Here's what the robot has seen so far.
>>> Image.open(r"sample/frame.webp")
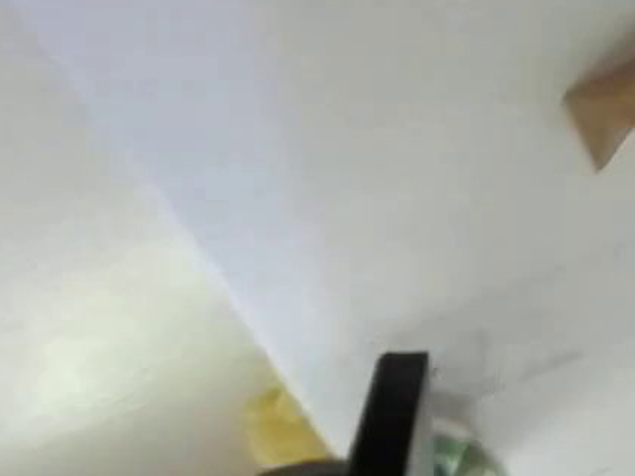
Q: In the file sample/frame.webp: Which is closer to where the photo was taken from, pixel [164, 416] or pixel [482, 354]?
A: pixel [482, 354]
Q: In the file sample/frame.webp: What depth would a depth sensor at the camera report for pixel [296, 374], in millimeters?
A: 415 mm
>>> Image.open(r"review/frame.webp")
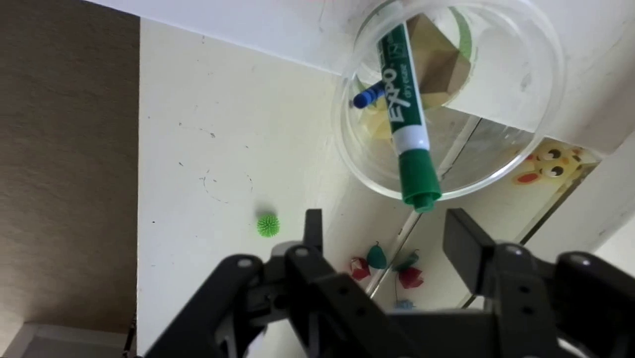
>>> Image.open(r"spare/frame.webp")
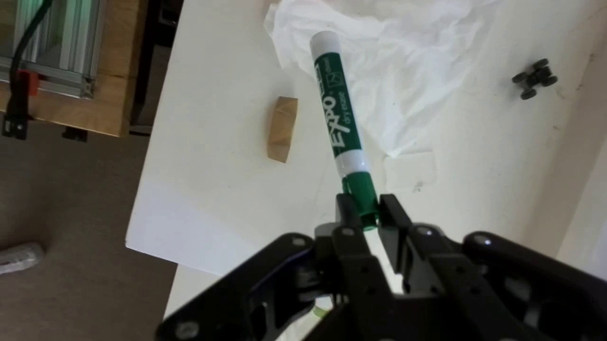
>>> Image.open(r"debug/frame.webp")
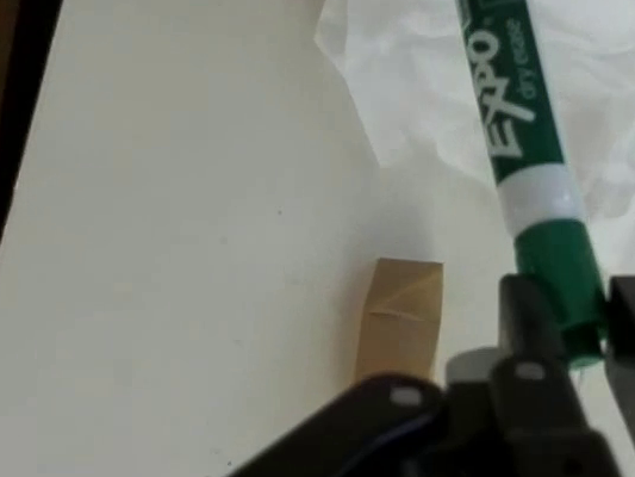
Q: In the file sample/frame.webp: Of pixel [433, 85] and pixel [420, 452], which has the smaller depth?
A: pixel [420, 452]
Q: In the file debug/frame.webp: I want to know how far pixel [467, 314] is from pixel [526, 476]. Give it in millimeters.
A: 159 mm
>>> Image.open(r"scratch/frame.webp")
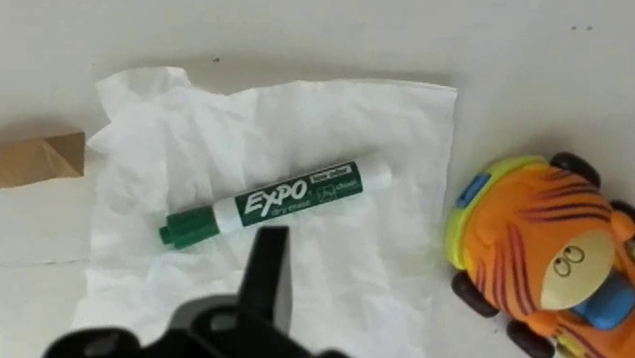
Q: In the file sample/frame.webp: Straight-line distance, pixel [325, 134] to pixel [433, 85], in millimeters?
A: 39 mm
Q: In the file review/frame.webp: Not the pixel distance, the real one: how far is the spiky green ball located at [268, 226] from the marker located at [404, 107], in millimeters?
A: 459 mm
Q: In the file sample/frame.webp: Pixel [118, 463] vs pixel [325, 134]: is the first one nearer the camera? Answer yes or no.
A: no
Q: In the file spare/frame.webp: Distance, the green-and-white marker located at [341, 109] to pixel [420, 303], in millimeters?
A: 121 mm
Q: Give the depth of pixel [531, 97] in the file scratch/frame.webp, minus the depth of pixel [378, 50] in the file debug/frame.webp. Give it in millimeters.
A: 134 mm
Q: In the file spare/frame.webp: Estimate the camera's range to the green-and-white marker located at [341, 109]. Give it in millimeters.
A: 192 mm
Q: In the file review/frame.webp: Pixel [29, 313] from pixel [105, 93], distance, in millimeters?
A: 1652 mm
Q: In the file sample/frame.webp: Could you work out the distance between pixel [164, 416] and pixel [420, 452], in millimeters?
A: 583 mm
